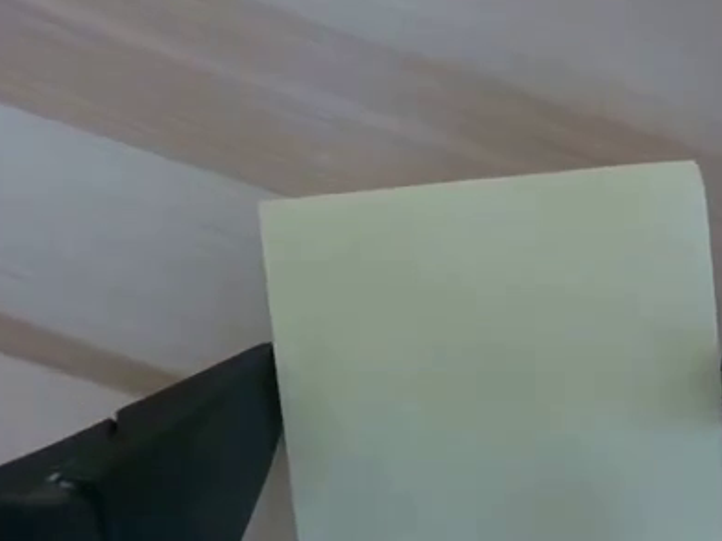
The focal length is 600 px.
The point at 255,52 sits 11.7 cm from the camera.
The estimated depth of the point at 37,87 from the camera is 11.8 cm.
The camera depth at the point at 324,379 is 10.3 cm.
The distance from the camera to the point at 549,460 is 10.1 cm.
From the lens, the point at 514,493 is about 10.2 cm away.
Judging by eye, the point at 399,504 is 10.3 cm from the camera.
The point at 471,431 lies at roughly 10.2 cm from the camera.
